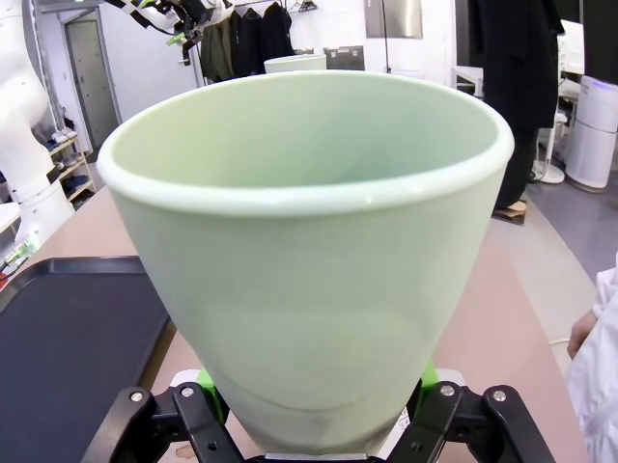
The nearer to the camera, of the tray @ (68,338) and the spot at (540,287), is the tray @ (68,338).
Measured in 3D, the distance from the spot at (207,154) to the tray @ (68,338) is 267mm.
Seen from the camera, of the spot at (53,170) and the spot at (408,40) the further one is the spot at (408,40).
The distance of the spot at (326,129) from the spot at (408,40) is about 3868mm.
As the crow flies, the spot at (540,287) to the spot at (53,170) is 1827mm.
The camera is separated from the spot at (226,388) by 80mm.
